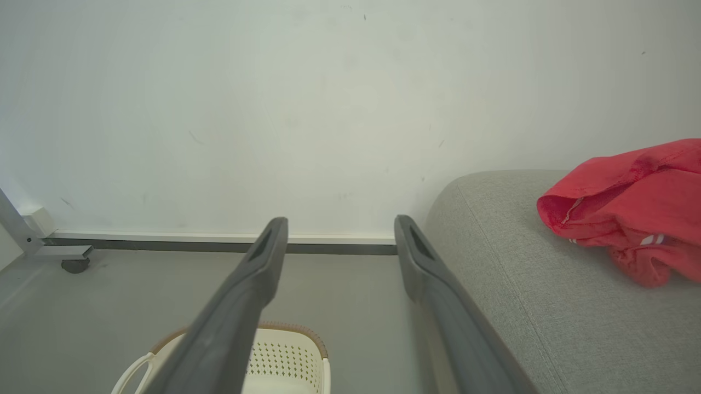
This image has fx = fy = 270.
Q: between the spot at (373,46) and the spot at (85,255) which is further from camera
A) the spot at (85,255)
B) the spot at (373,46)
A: A) the spot at (85,255)
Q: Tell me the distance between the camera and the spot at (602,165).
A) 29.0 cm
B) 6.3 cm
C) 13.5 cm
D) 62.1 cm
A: A) 29.0 cm
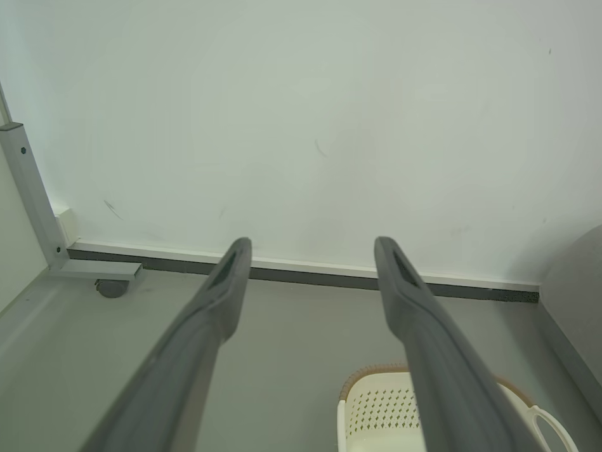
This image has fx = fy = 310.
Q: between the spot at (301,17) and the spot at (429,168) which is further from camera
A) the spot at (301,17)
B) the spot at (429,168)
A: B) the spot at (429,168)
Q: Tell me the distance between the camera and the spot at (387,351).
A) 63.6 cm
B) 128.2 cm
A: A) 63.6 cm
